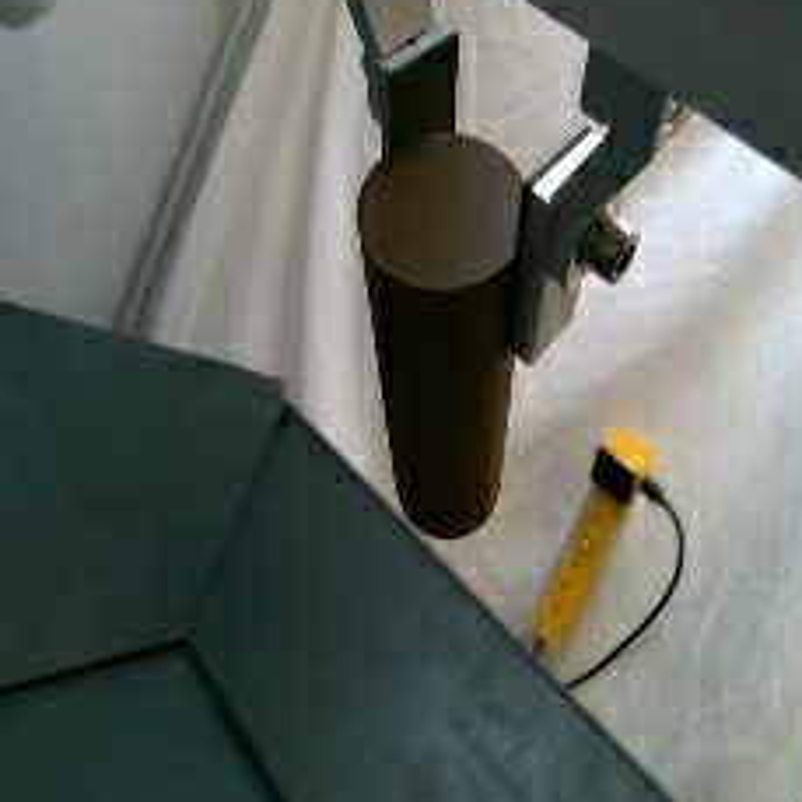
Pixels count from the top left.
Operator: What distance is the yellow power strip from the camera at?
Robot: Approx. 497 millimetres.
